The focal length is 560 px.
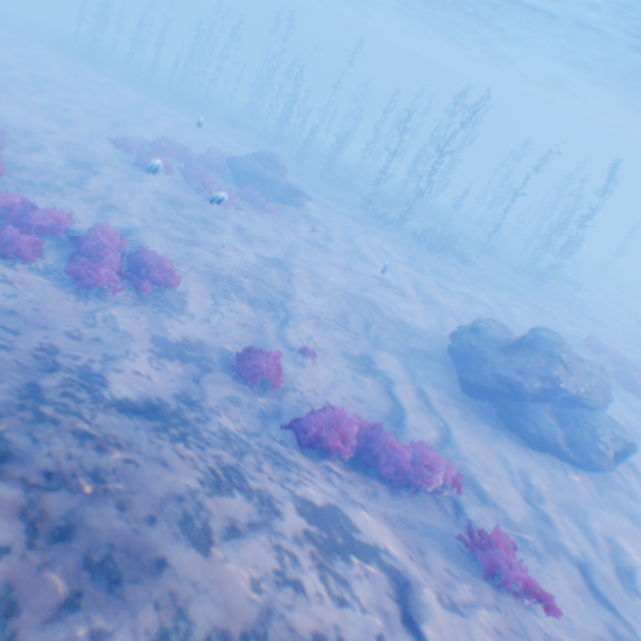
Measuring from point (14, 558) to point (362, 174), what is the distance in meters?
39.2

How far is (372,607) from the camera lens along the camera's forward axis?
243 inches

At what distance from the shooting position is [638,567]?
1180cm

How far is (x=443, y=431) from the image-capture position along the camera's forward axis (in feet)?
43.7

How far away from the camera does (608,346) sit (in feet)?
85.2

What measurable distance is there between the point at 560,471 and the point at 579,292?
2611 centimetres

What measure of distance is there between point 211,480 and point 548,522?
7.99 metres

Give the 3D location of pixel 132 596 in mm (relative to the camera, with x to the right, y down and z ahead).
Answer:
(-1551, 2223, 4539)

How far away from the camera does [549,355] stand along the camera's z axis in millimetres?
15487

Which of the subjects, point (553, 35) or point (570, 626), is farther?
point (553, 35)

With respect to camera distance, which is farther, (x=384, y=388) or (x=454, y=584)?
(x=384, y=388)

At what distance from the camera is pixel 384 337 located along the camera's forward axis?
16741 millimetres

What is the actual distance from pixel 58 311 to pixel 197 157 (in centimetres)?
1626

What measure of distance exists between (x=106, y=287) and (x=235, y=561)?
26.6 ft

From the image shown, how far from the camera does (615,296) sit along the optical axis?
43.1 meters

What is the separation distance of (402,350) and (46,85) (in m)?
22.5

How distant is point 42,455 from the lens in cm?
510

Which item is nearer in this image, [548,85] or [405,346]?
[405,346]

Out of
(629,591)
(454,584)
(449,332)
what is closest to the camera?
(454,584)

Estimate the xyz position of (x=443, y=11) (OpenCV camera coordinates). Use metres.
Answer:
(8.55, -22.15, 39.46)

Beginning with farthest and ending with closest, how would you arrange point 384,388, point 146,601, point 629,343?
point 629,343, point 384,388, point 146,601

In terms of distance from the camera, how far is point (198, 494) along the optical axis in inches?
239

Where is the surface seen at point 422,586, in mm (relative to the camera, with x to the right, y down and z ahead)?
(1173, 3196, 7314)
